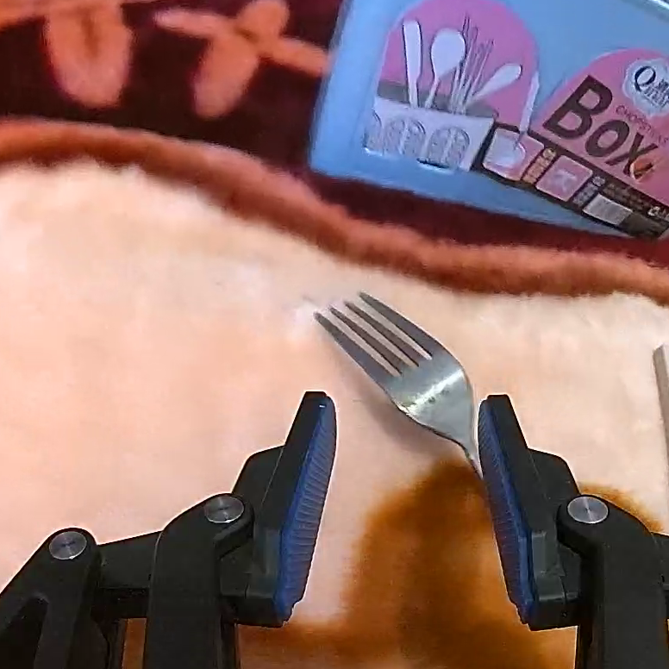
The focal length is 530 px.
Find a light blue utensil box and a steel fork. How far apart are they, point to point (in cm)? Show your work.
Light blue utensil box: pixel (507, 71), depth: about 16.7 cm
Steel fork: pixel (425, 382), depth: about 14.3 cm
Offset across the image: about 10.1 cm
Depth offset = 16.7 - 14.3 = 2.4 cm
Straight-line distance = sqrt(offset across the image^2 + depth offset^2) = sqrt(10.1^2 + 2.4^2) = 10.4 cm
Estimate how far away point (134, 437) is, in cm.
11.8
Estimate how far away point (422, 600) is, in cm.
11.7
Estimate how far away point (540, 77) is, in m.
0.169
